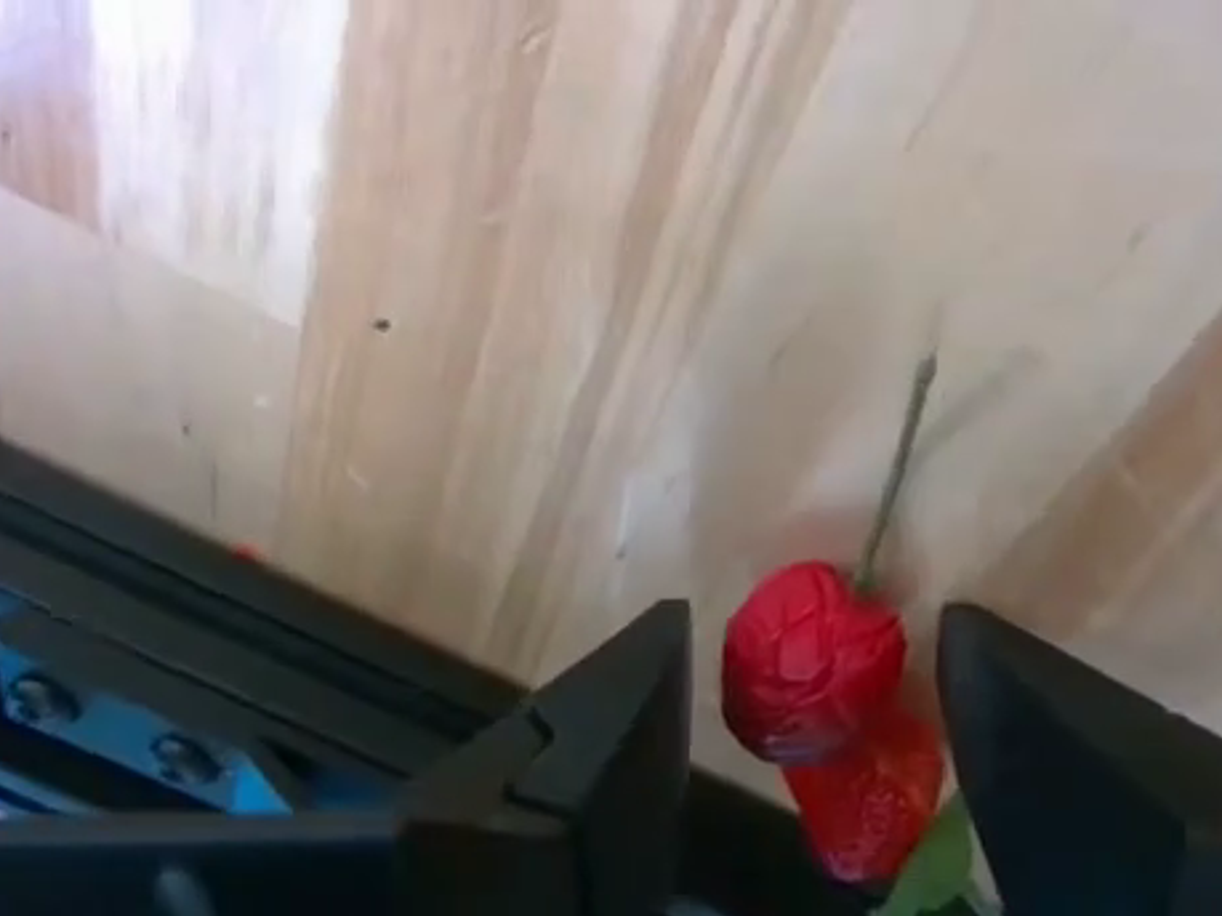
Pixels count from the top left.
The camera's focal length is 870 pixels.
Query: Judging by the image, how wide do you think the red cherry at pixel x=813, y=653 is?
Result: 2.3 centimeters
